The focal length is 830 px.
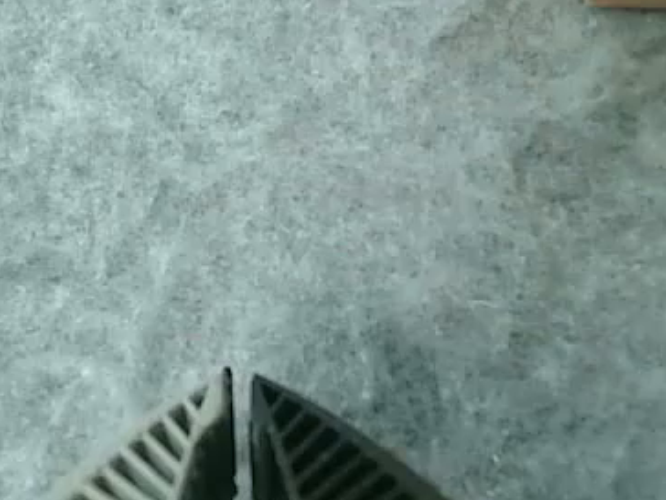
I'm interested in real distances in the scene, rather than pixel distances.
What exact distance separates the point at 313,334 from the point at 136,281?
3.5cm

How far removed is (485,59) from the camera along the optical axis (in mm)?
163

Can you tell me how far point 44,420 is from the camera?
146 mm

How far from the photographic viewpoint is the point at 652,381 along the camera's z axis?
14.4 cm

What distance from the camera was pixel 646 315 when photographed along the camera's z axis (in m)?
0.147

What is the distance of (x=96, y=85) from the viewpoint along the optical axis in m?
0.166

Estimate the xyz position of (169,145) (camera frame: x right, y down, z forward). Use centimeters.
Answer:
(-3.2, -2.0, 16.2)

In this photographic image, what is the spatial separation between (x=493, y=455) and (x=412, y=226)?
43 mm

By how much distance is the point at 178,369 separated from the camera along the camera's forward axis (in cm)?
14.8

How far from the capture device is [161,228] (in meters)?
0.157

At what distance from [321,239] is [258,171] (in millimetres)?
18

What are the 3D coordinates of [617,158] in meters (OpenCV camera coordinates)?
(0.052, -0.017, 0.156)

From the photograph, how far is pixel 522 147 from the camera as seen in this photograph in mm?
157

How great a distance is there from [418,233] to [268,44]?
4.9 cm

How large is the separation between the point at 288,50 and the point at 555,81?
52 mm

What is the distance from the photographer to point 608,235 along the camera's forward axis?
151 mm

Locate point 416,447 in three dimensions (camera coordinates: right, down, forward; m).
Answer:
(0.014, 0.034, 0.141)

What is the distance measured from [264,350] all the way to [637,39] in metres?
0.092

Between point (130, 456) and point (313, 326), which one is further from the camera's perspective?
point (313, 326)

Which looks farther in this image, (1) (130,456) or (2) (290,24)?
(2) (290,24)
